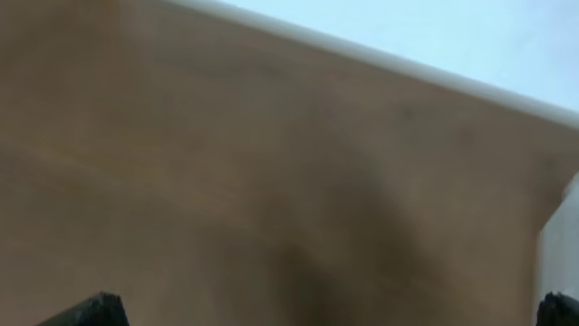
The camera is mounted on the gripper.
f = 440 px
the spot at column 77, row 247 z-depth (inches)	17.4
the spot at column 16, row 45 camera distance (inches)	24.2
the spot at column 22, row 154 depth (inches)	20.0
Euclidean the spot at column 16, row 45–the spot at column 77, row 247 (inches)	13.3
the spot at column 192, row 105 depth from viewpoint (inches)	22.1
